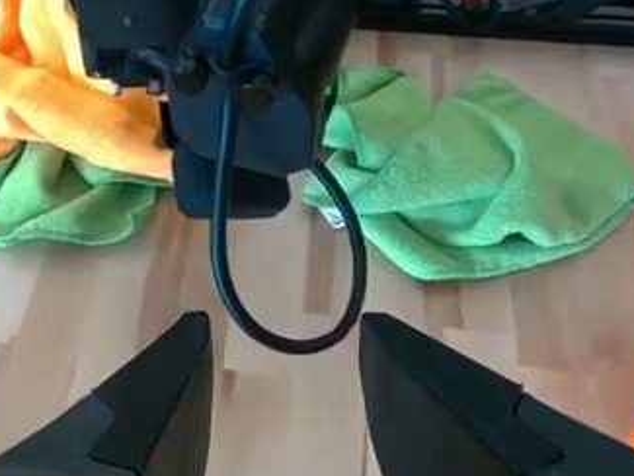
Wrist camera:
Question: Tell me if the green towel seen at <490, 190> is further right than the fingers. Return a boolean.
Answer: true

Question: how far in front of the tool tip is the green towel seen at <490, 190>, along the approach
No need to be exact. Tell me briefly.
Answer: Roughly 29 cm.

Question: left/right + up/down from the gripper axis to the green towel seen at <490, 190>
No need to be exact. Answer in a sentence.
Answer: It's 16 cm right and 6 cm down.

